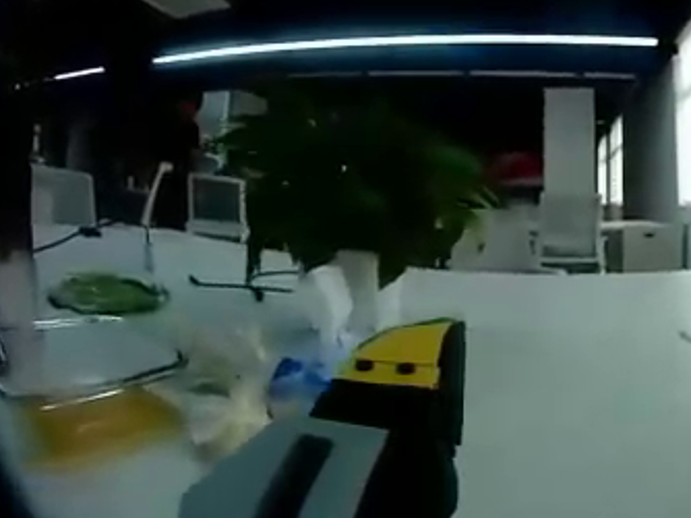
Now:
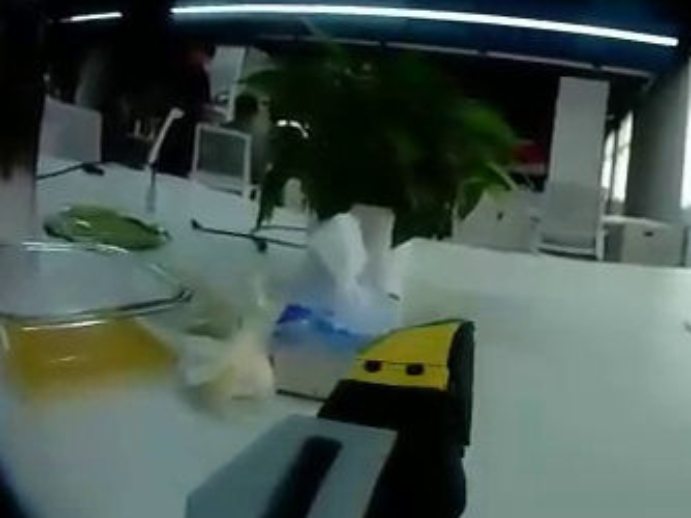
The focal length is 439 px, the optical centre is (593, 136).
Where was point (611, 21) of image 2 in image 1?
[589, 28]
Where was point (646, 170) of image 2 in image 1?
[640, 172]
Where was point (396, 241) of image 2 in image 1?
[383, 282]
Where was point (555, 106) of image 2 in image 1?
[543, 118]
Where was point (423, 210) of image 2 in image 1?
[405, 251]
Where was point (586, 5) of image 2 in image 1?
[562, 14]
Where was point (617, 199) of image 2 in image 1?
[614, 204]
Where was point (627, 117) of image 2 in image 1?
[617, 120]
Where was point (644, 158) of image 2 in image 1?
[637, 160]
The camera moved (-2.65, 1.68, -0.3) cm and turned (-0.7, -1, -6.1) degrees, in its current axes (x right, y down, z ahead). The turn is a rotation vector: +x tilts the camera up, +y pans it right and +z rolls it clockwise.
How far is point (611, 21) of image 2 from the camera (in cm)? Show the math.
Match in image 1: (589, 28)
Lens distortion: small
Corrected for the turn = (589, 28) rotated by (0.7, 1, 6.1) degrees = (608, 23)
Disparity in x = 608 - 611 = -3 px, too small to triangulate
Estimated depth ~ 425.9 cm
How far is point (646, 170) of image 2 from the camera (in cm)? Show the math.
Match in image 1: (640, 172)
Lens distortion: small
Corrected for the turn = (640, 172) rotated by (0.7, 1, 6.1) degrees = (644, 172)
Disparity in x = 644 - 646 = -2 px, too small to triangulate
Estimated depth ~ 561.3 cm
